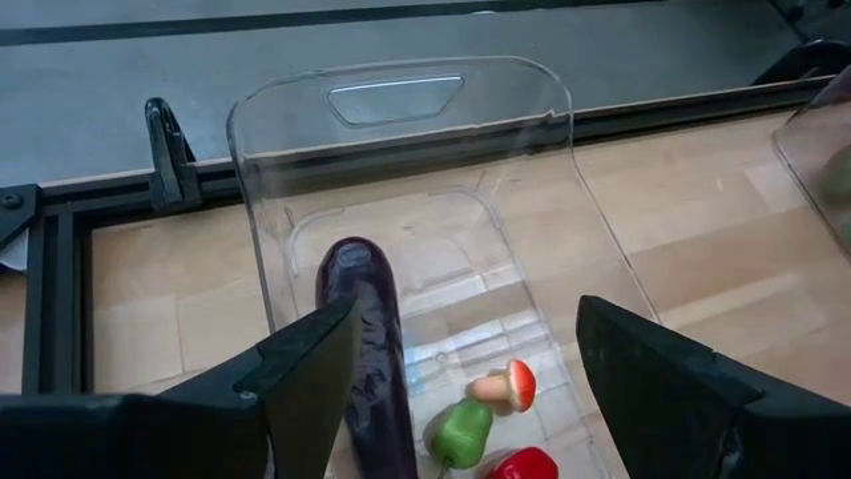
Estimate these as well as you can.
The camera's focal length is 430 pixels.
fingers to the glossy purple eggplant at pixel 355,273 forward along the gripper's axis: 4.6 in.
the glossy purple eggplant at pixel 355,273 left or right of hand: Left.
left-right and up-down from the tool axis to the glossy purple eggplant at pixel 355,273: Left 2.0 in / down 1.5 in.
